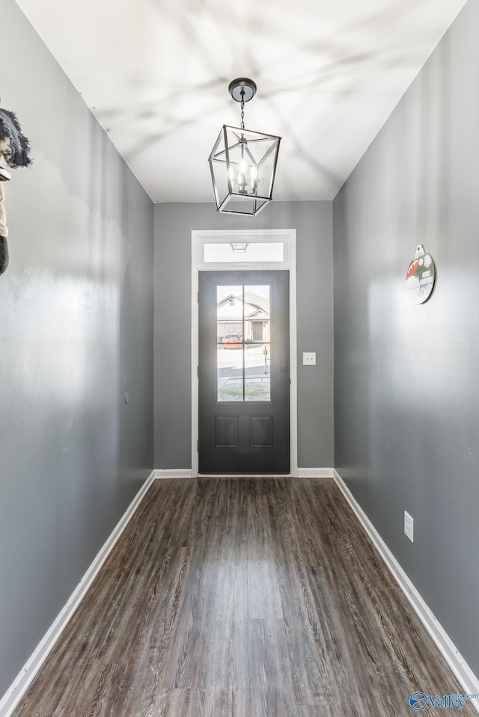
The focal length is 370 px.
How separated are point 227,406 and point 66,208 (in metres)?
2.23

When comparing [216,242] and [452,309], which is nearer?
[452,309]

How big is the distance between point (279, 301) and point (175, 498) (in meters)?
1.99

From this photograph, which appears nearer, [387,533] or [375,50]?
[375,50]

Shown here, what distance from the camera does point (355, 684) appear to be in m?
1.41

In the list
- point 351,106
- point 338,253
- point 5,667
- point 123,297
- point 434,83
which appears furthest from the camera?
point 338,253

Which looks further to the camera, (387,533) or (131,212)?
(131,212)

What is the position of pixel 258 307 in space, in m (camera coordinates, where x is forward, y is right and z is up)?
(3.50, 0.18, 0.48)

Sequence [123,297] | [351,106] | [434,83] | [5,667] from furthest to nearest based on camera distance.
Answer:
[123,297], [351,106], [434,83], [5,667]

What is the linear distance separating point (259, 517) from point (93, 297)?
75.6 inches

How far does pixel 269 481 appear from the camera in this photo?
3.45 metres

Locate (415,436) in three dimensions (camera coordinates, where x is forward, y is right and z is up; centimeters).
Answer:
(187, 89, -39)

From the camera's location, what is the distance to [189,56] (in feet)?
5.52

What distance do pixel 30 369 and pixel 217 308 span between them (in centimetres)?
219

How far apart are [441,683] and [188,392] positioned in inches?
103

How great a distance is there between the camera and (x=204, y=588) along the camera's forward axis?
1.97m

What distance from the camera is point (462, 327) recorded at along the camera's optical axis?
146cm

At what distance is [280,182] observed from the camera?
3041 mm

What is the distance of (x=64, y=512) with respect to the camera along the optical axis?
1759mm

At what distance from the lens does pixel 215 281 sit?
350cm

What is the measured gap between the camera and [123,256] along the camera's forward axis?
267cm

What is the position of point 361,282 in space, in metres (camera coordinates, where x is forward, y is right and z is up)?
(2.70, 0.89, 0.55)

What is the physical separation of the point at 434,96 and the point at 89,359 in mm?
2119
